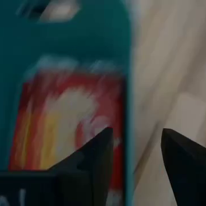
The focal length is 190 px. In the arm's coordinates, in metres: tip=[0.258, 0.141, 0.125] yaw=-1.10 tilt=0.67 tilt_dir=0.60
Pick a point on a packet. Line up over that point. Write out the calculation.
Packet: at (68, 128)
Where the gripper would land: (142, 152)
Offset right in the picture ≈ -0.076 m
Offset up in the picture ≈ 0.020 m
Picture right, in the arm's axes = (cos(yaw), sin(yaw)) = (cos(-1.10), sin(-1.10)) = (0.454, -0.891)
Picture up, in the arm's axes = (-sin(yaw), cos(yaw)) = (0.891, 0.454)
Move = offset right * picture right + offset up * picture up = -0.076 * (0.454, -0.891) + 0.020 * (0.891, 0.454) = (-0.017, 0.077) m
Goal = tip + move = (0.258, 0.141) + (-0.017, 0.077) = (0.241, 0.218) m
Length of the move = sqrt((-0.017)^2 + 0.077^2) = 0.079 m
Lined up before the move (within 0.02 m)? 0.079 >= 0.02, so no
